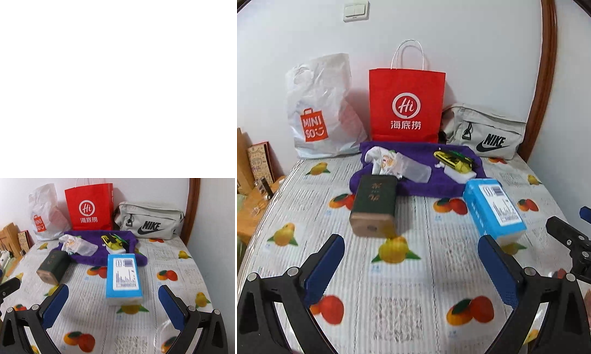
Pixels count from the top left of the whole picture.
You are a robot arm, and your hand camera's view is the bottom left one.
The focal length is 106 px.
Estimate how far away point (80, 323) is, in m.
0.226
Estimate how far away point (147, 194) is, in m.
0.519
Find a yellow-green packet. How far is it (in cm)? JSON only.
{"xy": [113, 241], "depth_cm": 40.2}
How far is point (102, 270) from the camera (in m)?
0.373
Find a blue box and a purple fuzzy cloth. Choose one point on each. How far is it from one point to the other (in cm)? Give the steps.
Blue box: pixel (123, 277), depth ≈ 27.4 cm
Purple fuzzy cloth: pixel (139, 258), depth ≈ 37.8 cm
Offset across the image ≈ 8.1 cm
Depth offset = 37.8 - 27.4 = 10.4 cm
Straight-line distance = √(offset across the image² + depth offset²) = √(8.1² + 10.4²) = 13.2 cm
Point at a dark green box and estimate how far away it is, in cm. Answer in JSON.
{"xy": [53, 267], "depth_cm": 30.4}
